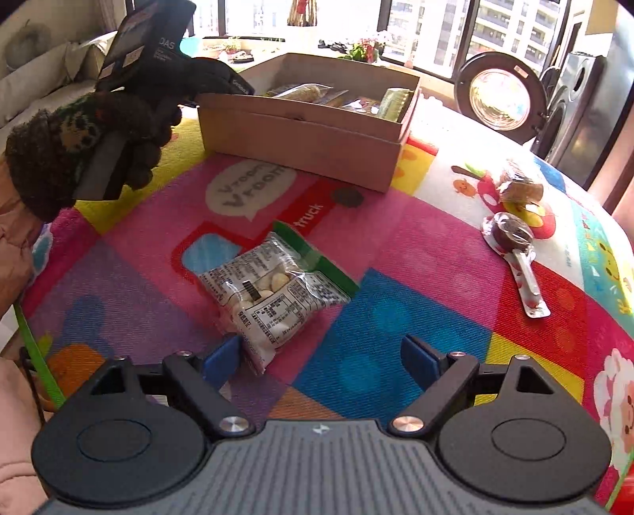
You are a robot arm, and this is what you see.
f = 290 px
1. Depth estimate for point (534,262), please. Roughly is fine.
I'd estimate 22 cm.
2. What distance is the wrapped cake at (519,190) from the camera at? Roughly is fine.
Maybe 24 cm.
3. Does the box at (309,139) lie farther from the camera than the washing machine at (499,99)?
no
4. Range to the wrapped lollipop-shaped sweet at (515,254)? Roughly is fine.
Approximately 21 cm.
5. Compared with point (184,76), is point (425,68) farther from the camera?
yes
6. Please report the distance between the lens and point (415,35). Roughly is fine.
Close to 175 cm.
